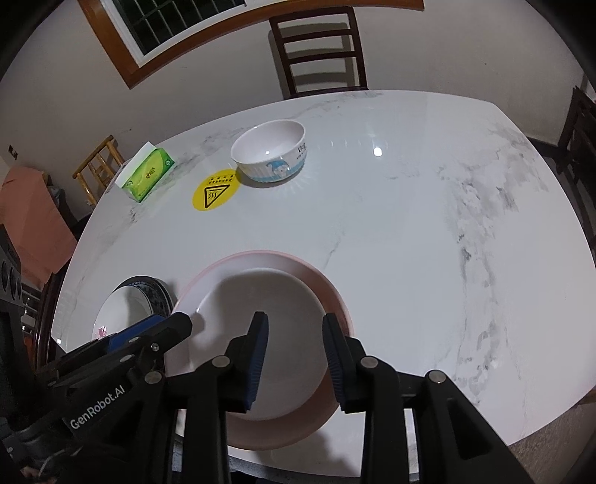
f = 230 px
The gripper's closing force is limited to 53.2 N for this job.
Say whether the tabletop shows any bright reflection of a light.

Yes, a small bright spot

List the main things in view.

table, bowl, pink-rimmed basin, stacked dishes, green packet, yellow sticker, chairs, window, gripper

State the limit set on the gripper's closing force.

53.2 N

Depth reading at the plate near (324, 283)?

0.147 metres

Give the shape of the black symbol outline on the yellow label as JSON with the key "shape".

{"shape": "triangle"}

